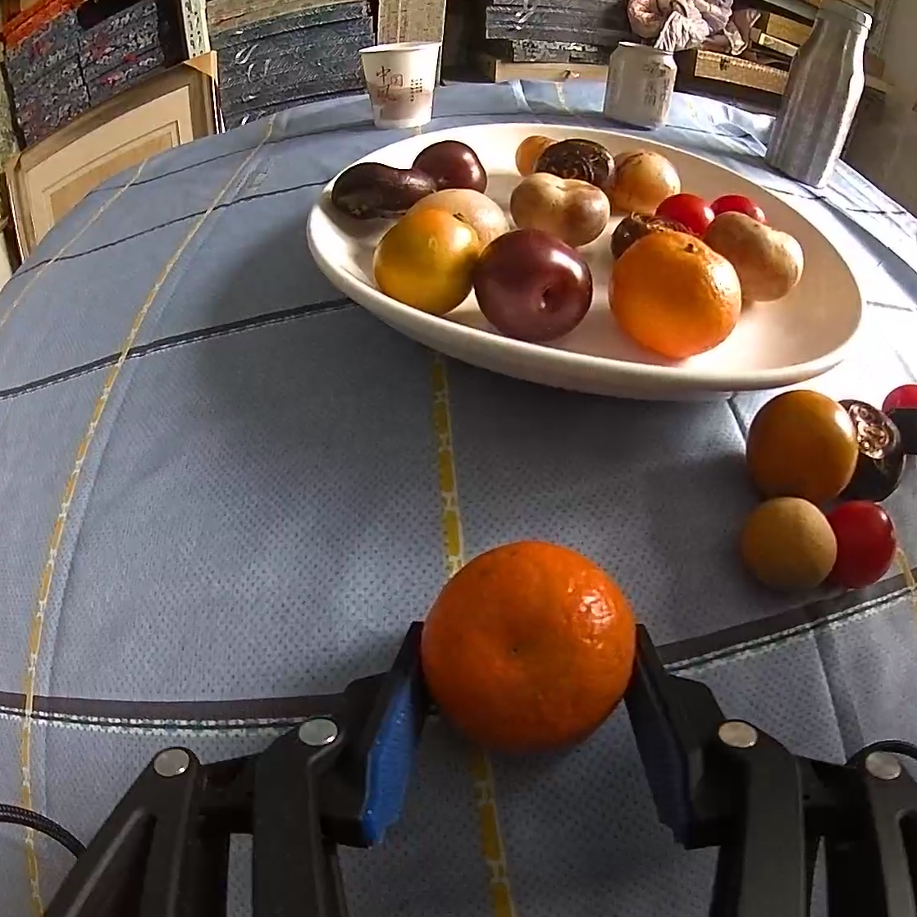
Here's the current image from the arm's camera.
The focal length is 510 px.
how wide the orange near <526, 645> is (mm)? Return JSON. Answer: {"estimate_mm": 46}
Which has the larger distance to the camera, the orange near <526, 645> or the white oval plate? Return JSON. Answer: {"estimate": "white oval plate"}
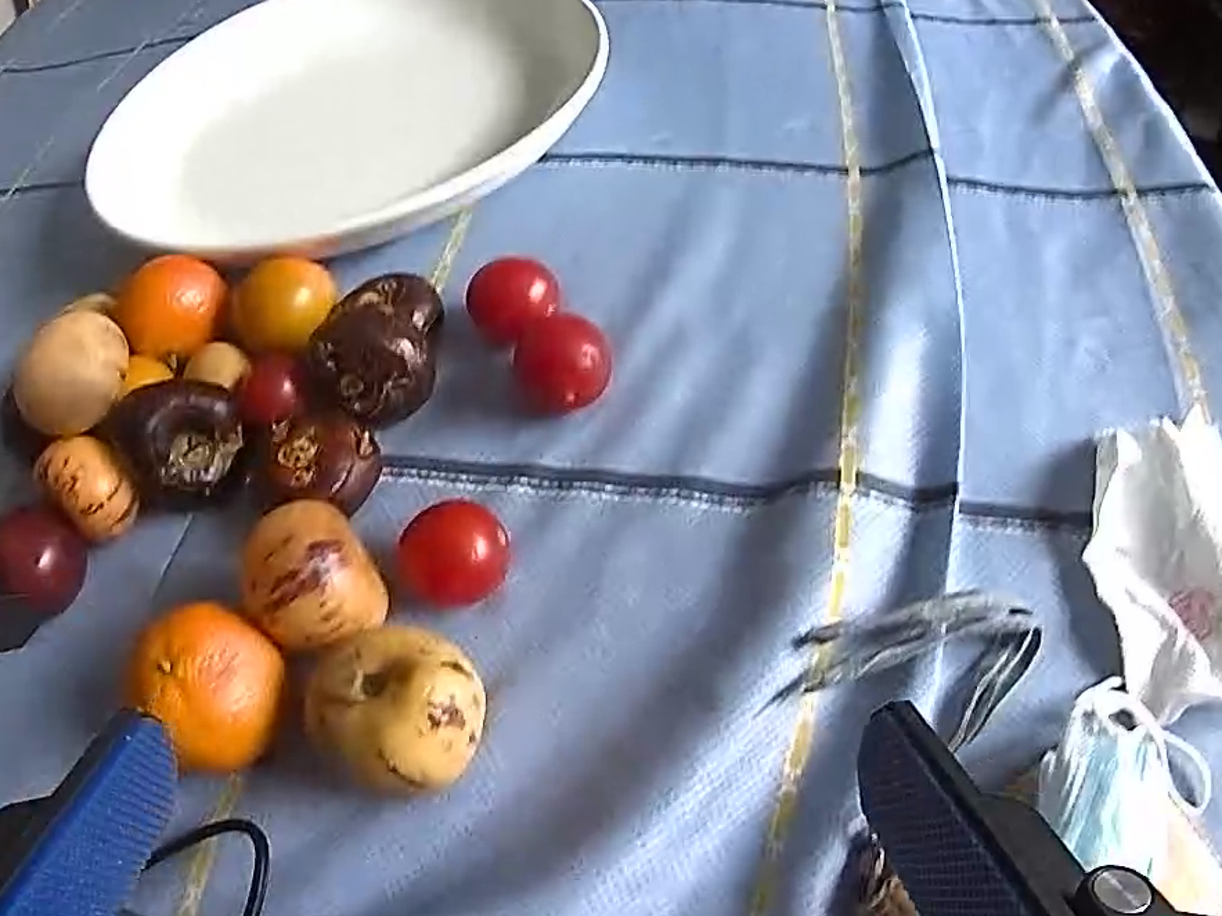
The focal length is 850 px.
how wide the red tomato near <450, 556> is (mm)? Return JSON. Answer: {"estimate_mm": 31}
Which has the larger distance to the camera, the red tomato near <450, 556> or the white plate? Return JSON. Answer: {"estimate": "white plate"}
